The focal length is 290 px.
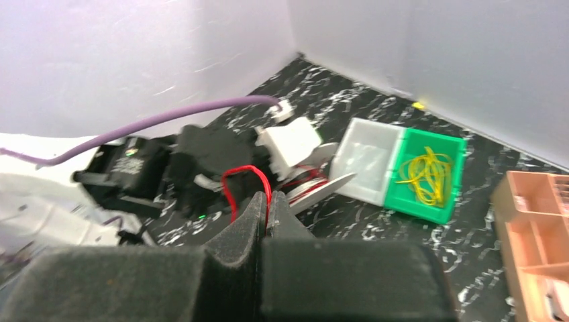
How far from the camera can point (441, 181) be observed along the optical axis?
0.617m

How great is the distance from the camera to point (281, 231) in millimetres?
89

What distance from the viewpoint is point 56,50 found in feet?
1.906

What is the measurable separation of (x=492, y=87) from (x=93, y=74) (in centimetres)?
88.5

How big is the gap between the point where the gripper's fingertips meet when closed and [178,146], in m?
0.148

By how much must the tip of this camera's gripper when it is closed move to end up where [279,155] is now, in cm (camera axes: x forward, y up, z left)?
(18.1, 2.7, -0.2)

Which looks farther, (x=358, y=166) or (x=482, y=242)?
(x=358, y=166)

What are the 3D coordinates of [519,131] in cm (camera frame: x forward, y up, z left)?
(64.3, 7.4, -52.5)

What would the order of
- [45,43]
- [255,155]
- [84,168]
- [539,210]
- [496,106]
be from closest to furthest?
1. [84,168]
2. [255,155]
3. [539,210]
4. [45,43]
5. [496,106]

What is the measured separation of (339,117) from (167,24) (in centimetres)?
49.7

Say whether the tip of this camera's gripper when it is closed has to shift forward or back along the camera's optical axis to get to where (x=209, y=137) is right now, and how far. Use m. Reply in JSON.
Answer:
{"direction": "forward", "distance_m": 0.131}

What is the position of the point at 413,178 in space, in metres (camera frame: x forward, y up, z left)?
(0.633, -0.032, -0.281)

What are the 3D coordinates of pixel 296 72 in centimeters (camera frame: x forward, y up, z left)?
(96.7, 30.6, -3.7)

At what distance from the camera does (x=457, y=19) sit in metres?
0.595

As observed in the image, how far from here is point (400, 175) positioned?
650mm

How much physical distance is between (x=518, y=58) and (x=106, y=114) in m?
0.910

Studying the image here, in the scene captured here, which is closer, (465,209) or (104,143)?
(104,143)

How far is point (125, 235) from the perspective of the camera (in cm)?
54.4

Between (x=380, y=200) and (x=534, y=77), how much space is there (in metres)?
0.380

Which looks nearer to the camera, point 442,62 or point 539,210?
point 539,210

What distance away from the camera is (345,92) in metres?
0.863

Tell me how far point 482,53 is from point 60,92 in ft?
2.954

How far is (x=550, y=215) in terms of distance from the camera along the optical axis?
18.52 inches

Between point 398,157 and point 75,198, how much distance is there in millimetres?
547

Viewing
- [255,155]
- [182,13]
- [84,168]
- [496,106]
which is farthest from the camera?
[182,13]

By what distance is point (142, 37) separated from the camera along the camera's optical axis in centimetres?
67.8

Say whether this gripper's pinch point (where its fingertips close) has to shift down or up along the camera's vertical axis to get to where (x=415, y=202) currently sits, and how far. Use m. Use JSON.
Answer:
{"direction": "down", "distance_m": 0.059}
